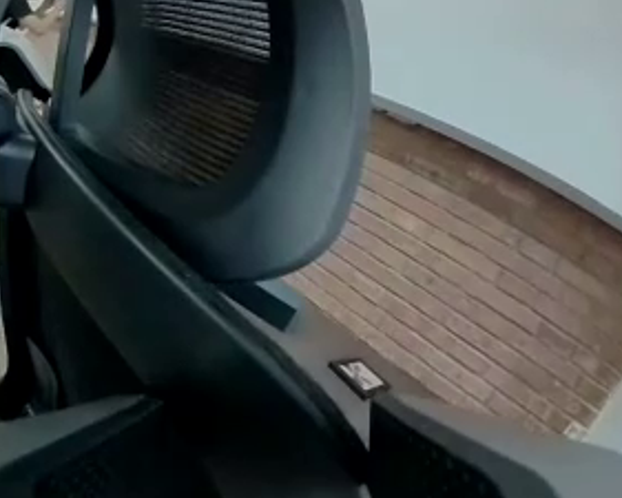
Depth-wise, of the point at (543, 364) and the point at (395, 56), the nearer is the point at (543, 364).
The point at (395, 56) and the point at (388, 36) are 8.2cm apart.
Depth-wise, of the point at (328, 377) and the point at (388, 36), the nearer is the point at (328, 377).
